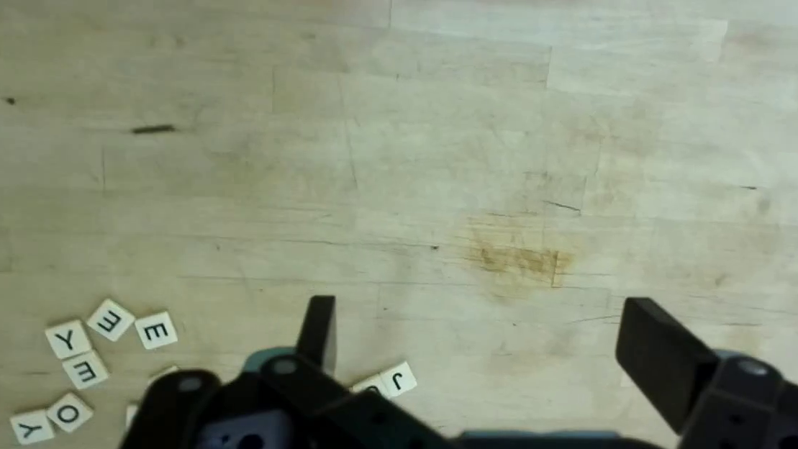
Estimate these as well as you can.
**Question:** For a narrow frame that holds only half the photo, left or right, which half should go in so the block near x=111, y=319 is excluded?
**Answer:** right

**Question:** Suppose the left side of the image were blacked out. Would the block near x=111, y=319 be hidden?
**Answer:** yes

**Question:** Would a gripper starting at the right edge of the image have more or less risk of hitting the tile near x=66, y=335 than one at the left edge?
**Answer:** less

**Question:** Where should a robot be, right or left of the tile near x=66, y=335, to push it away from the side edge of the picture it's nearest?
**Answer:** left

